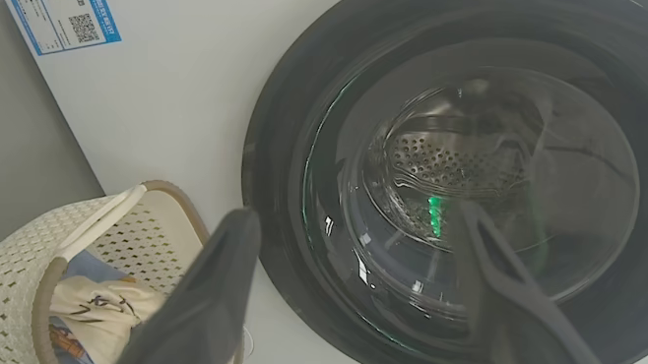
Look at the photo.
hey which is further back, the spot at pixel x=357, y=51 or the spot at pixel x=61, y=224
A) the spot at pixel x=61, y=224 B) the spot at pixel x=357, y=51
A

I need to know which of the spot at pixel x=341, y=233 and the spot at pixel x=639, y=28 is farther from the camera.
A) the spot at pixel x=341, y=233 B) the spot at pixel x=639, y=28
A

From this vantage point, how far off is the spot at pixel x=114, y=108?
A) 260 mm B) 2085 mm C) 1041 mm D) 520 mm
D

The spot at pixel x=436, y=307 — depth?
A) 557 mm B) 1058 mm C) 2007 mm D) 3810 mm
A

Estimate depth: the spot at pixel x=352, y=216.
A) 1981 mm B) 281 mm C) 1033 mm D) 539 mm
D

